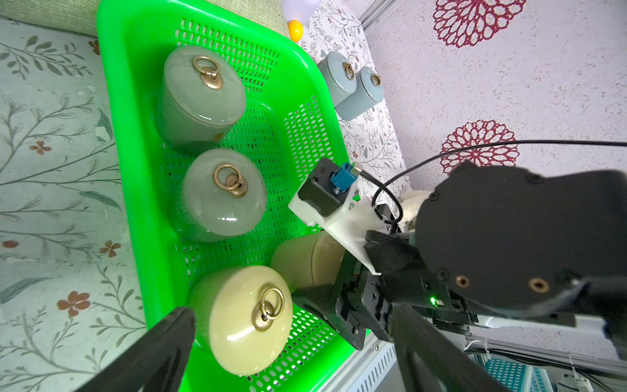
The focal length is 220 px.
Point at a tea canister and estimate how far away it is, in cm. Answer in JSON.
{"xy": [201, 104], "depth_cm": 19.6}
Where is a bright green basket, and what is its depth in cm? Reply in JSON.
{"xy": [286, 132], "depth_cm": 37.1}
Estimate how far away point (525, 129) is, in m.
0.537
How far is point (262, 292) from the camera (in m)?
0.186
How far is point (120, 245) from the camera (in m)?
0.212
